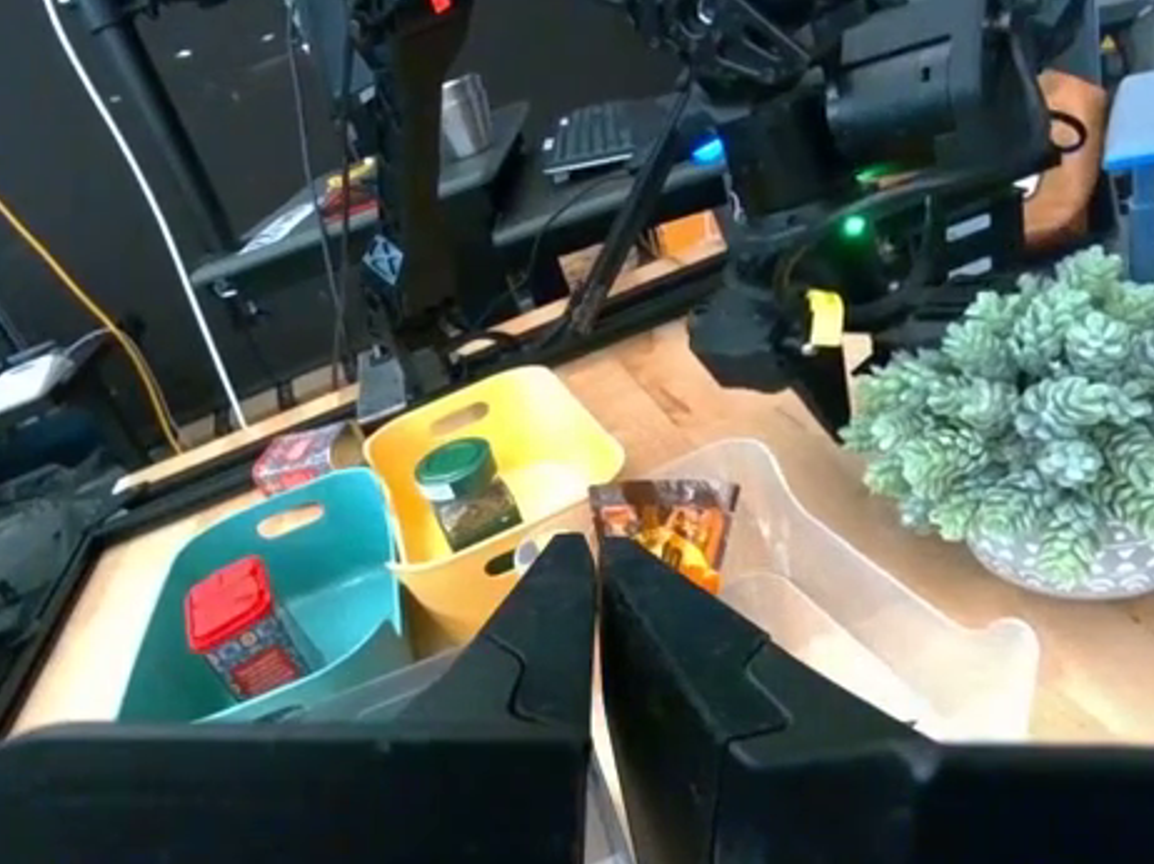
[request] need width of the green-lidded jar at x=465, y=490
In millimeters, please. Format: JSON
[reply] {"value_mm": 39}
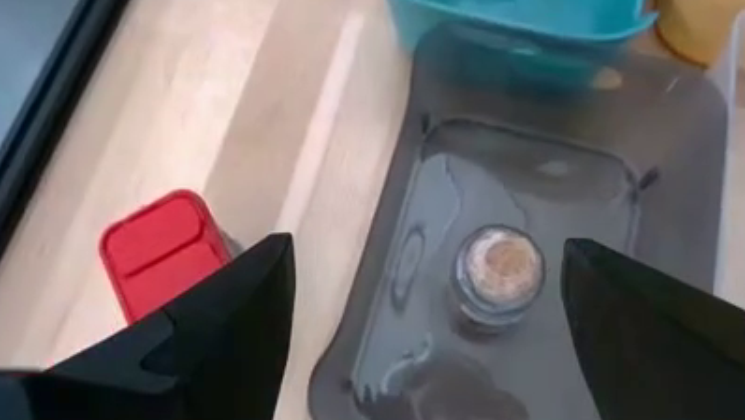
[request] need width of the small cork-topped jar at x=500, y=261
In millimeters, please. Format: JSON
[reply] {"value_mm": 48}
